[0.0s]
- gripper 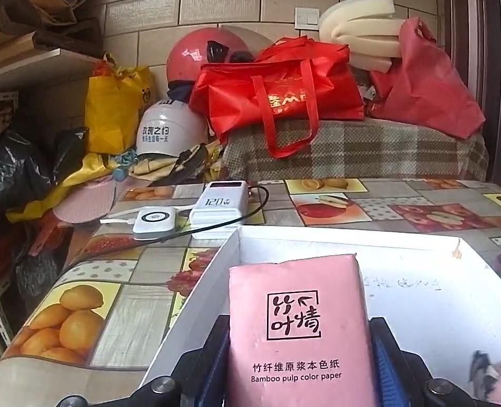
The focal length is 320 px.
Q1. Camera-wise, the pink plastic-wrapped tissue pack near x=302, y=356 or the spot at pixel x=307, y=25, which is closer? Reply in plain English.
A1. The pink plastic-wrapped tissue pack near x=302, y=356 is nearer.

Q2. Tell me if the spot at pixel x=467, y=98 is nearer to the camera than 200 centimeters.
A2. Yep

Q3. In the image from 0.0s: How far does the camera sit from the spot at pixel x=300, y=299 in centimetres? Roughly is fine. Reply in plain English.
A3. 10 centimeters.

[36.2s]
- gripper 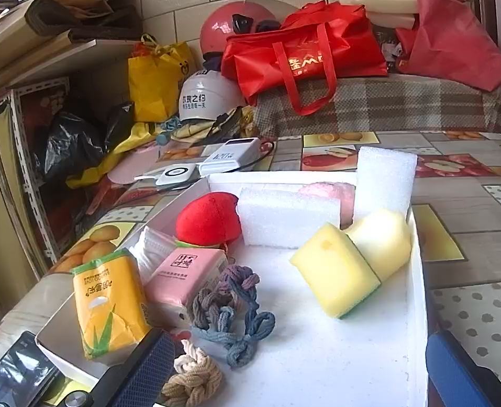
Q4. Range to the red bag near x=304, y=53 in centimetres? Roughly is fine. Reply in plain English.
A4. Roughly 73 centimeters from the viewpoint.

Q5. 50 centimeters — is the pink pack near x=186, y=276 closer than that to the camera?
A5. Yep

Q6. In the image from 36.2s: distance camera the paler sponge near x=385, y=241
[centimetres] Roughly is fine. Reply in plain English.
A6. That's 23 centimeters.

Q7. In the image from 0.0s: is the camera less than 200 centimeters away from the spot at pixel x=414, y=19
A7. Yep

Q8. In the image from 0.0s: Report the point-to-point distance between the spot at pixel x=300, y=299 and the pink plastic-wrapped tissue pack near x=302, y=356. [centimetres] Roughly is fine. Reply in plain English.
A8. 2 centimeters

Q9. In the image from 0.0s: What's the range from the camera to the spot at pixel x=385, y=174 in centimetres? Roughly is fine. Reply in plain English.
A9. I'd estimate 78 centimeters.

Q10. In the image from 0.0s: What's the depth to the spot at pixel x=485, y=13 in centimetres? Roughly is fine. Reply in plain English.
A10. Around 68 centimeters.

